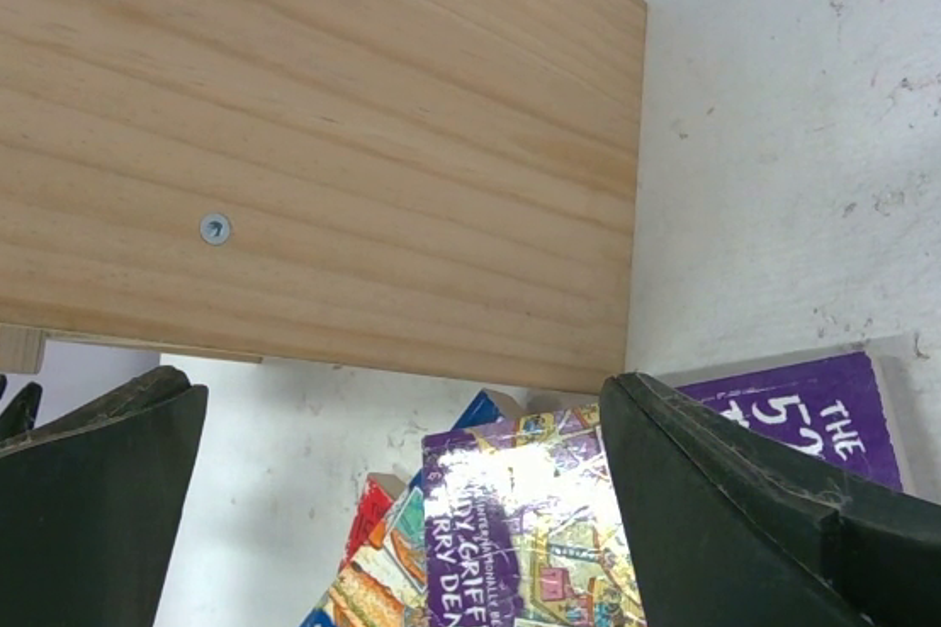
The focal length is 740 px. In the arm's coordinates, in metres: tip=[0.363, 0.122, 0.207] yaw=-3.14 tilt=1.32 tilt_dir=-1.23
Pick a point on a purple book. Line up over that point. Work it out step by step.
Purple book: pixel (811, 403)
Spot straight below the gripper: (809, 430)
Gap right in the image ≈ 0.001 m
Gap up in the image ≈ 0.009 m
Image right, in the arm's axes = (cos(yaw), sin(yaw)) = (cos(-3.14), sin(-3.14)) = (-1.000, -0.002)
Image up, in the arm's axes = (-sin(yaw), cos(yaw)) = (0.002, -1.000)
Move = gap right × image right + gap up × image up = 0.001 × (-1.000, -0.002) + 0.009 × (0.002, -1.000) = (-0.001, -0.009) m
Target = tip + move = (0.363, 0.122) + (-0.001, -0.009) = (0.362, 0.113) m
Distance to move = √((-0.001)² + (-0.009)²) = 0.009 m
Lined up before moving (within 0.02 m)? 0.009 < 0.02, so yes
